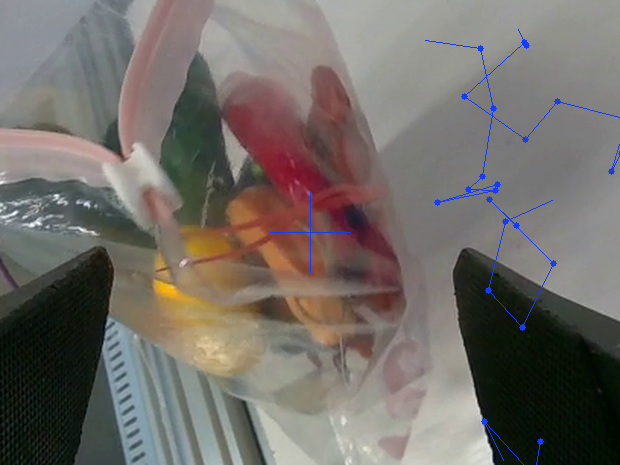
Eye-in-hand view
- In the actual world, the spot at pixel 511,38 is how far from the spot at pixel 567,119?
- That's roughly 0.075m.
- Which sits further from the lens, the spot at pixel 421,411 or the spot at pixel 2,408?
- The spot at pixel 421,411 is further.
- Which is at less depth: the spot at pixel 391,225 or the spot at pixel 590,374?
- I'd say the spot at pixel 590,374.
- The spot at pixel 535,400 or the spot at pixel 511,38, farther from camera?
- That's the spot at pixel 511,38.
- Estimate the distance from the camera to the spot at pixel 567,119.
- The spot at pixel 567,119 sits about 0.379m away.
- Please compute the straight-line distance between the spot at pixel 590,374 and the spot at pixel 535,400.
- Looks like 0.021m.
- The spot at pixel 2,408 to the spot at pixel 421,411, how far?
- They're about 0.336m apart.
